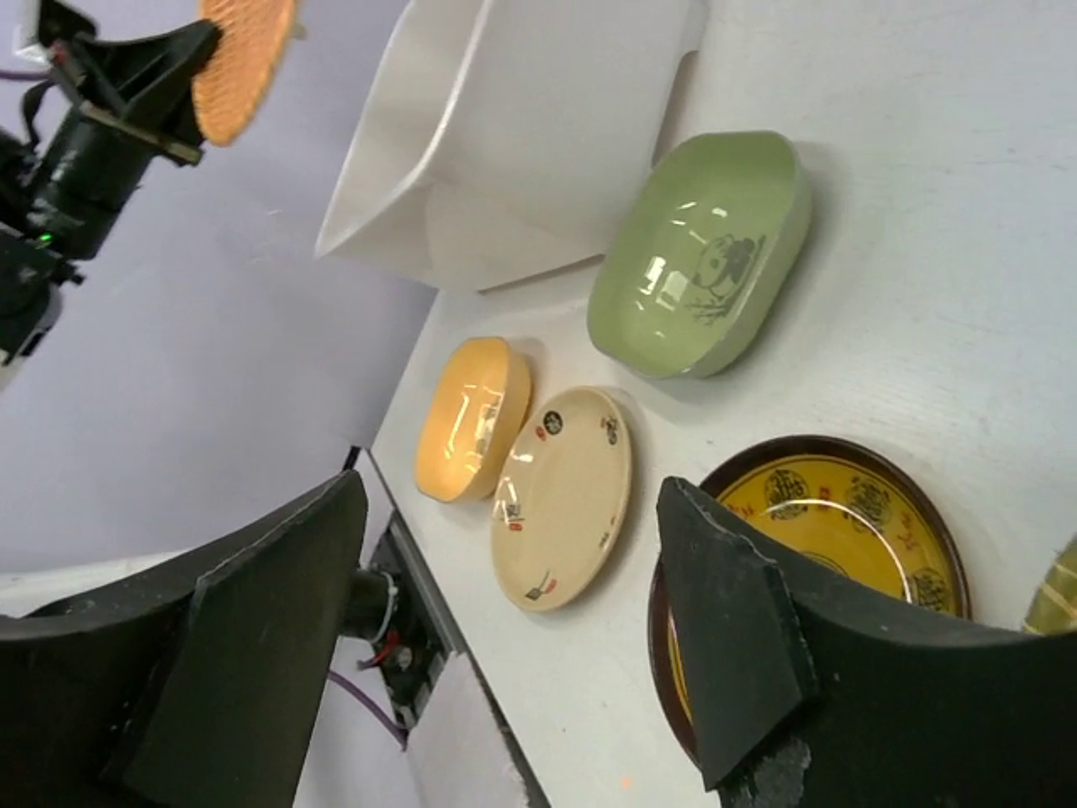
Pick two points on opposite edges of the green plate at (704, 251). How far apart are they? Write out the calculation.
True span: about 14.6 cm
Opposite edges: (641, 374), (766, 131)
Span in the image = sqrt((766 - 641)^2 + (374 - 131)^2) = 273 px
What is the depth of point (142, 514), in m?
0.809
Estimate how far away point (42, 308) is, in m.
0.460
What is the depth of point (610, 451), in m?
0.422
